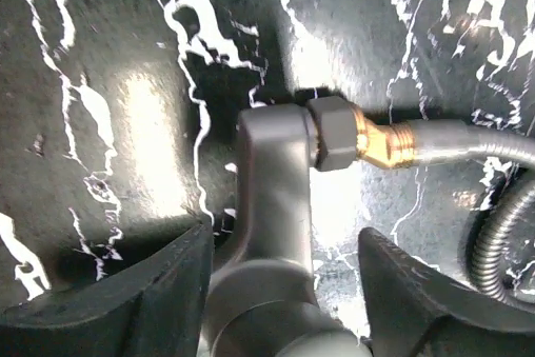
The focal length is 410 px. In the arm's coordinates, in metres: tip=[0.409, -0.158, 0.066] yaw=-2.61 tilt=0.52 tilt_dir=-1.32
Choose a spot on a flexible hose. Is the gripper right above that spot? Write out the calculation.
Flexible hose: pixel (443, 141)
Spot straight below the gripper: (279, 214)
Gap right in the picture ≈ 0.072 m
Gap up in the picture ≈ 0.025 m
Picture right, in the arm's axes = (cos(yaw), sin(yaw)) = (cos(-2.61), sin(-2.61)) = (-0.862, -0.507)
Picture up, in the arm's axes = (-sin(yaw), cos(yaw)) = (0.507, -0.862)
Move = gap right × picture right + gap up × picture up = 0.072 × (-0.862, -0.507) + 0.025 × (0.507, -0.862) = (-0.049, -0.058) m
Goal = tip + move = (0.409, -0.158) + (-0.049, -0.058) = (0.360, -0.216) m
Distance to move = √((-0.049)² + (-0.058)²) = 0.076 m
Lined up (within 0.02 m)? 0.076 ≥ 0.02, so no
